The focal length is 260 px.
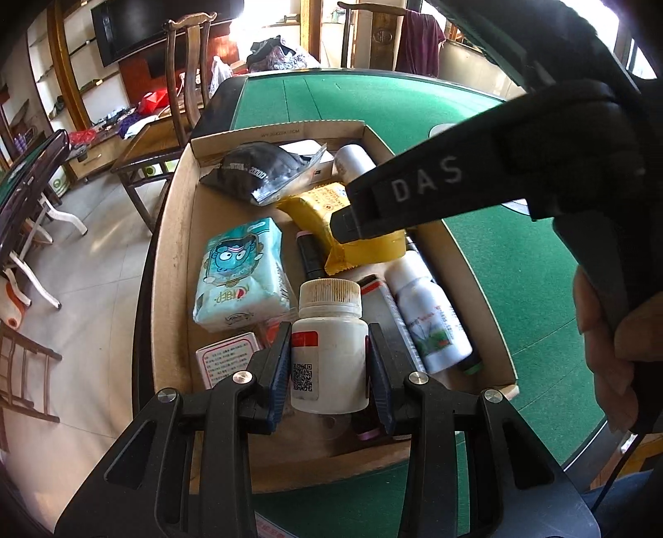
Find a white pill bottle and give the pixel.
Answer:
[330,352]

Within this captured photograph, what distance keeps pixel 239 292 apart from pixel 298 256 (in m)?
0.07

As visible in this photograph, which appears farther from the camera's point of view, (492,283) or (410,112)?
(410,112)

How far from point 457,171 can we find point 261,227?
0.465 ft

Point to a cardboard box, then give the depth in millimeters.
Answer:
[174, 248], 168 millimeters

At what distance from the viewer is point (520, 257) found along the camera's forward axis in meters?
0.22

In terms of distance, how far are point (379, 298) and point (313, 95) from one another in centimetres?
43.3

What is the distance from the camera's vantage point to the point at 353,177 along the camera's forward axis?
0.698 feet

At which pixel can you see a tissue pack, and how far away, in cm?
[240, 275], 14.2 cm

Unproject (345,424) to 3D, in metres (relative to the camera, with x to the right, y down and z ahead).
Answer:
(0.010, 0.092, 0.133)

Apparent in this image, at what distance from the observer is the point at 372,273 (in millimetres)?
173

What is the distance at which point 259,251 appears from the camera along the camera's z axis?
151 millimetres

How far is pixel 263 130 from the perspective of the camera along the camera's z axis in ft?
0.79

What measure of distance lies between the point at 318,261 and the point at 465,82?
2068 millimetres

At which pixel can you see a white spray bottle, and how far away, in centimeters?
(431,327), 14.0 centimeters

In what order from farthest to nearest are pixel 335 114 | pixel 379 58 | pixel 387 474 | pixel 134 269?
pixel 134 269, pixel 379 58, pixel 335 114, pixel 387 474

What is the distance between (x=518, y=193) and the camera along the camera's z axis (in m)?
0.04

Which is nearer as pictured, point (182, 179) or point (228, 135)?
point (182, 179)

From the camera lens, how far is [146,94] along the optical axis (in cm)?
138.7

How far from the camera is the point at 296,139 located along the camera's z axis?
25.9cm

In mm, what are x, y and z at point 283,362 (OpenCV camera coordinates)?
(-17, 34, 90)
